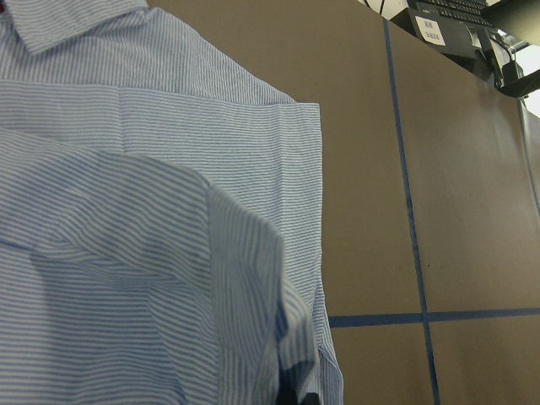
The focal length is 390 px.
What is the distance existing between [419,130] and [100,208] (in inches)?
16.99

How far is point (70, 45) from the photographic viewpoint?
26.3cm

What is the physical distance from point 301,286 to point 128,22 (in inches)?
9.57

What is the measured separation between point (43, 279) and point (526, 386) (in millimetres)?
594

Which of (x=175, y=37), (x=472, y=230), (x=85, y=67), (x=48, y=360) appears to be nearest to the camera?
(x=48, y=360)

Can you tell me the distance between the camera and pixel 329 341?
325mm

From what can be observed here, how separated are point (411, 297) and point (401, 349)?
0.058 m

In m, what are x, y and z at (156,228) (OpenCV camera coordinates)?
(-0.062, 0.013, 0.215)

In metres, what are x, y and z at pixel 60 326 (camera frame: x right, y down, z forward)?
(-0.118, 0.068, 0.220)

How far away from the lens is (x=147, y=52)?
0.977ft

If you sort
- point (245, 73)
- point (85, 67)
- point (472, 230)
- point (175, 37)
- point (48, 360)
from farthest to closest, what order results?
point (472, 230) → point (245, 73) → point (175, 37) → point (85, 67) → point (48, 360)

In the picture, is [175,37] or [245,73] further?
[245,73]

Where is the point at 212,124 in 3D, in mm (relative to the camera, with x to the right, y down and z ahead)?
(-47, -65, 318)

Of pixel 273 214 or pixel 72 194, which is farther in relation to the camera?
pixel 273 214

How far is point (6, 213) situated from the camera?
214 millimetres

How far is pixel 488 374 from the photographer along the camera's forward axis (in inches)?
18.57

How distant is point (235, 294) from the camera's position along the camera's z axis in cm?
18.9

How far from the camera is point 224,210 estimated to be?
0.194 metres

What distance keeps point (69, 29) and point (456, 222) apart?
18.93 inches

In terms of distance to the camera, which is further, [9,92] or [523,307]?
[523,307]

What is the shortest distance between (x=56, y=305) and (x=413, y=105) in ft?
1.571

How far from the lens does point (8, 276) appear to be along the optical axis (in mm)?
211

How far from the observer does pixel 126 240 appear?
22.0cm
